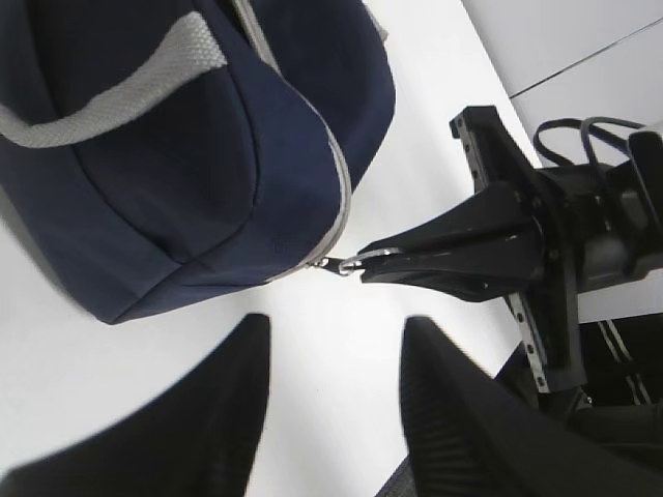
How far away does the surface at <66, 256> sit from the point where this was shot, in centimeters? 29 cm from the camera.
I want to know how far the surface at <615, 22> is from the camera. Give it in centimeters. The depth is 68 cm.
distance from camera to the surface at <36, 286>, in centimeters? 31 cm, roughly.
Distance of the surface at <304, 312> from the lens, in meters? 0.42 m or so.
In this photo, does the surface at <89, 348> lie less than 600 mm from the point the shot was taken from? Yes.
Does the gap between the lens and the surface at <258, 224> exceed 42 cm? No.
